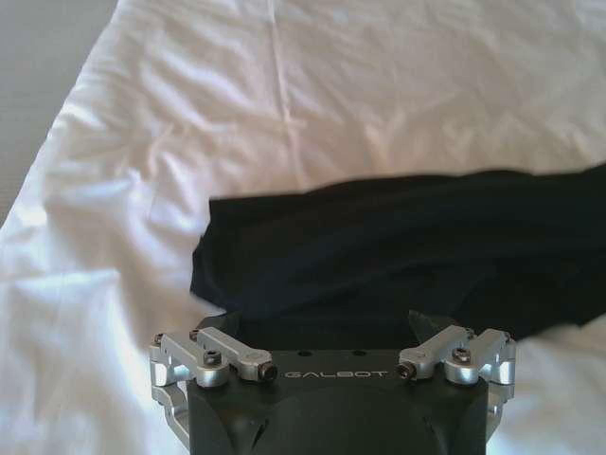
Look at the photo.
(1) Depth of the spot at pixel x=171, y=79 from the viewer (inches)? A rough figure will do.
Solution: 21 in
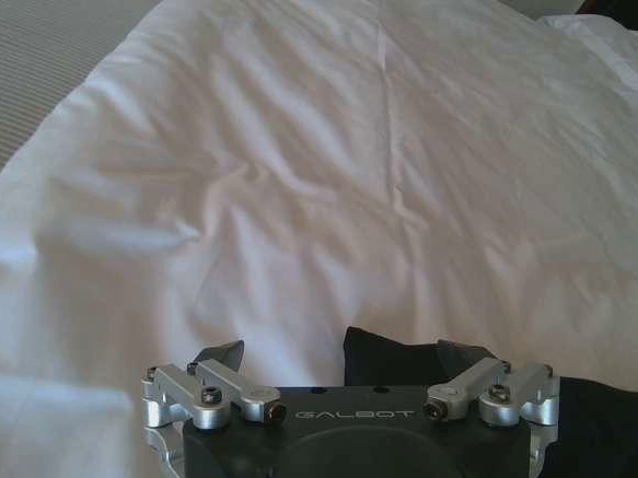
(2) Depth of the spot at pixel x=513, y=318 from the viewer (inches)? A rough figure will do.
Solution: 14 in
